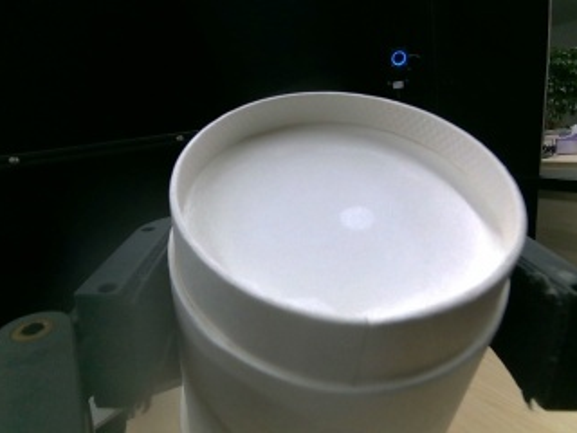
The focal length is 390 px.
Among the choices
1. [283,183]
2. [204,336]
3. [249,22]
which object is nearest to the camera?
[204,336]

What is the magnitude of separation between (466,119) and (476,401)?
3.737 feet

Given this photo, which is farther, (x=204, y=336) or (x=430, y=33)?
(x=430, y=33)

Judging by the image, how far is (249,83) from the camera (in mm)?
1322

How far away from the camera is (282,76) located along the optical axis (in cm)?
136.2

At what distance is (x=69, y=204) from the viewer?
117.6 cm

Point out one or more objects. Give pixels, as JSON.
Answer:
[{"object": "single cup", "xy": [341, 271]}]

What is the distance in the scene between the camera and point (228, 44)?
4.175 ft

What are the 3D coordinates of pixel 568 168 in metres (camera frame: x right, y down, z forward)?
(1.023, -0.174, 1.425)

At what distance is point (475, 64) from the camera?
1317 millimetres

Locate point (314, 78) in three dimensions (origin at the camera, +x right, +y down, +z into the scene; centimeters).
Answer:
(9.4, -49.7, 141.1)

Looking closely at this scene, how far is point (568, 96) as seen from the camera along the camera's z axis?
3619mm

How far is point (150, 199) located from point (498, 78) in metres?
1.198

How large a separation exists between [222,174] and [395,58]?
1613mm

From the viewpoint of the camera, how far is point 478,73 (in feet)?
4.320

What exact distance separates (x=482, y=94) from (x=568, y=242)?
70.8 cm

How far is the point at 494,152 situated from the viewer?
1.328m

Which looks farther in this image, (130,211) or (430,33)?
(430,33)
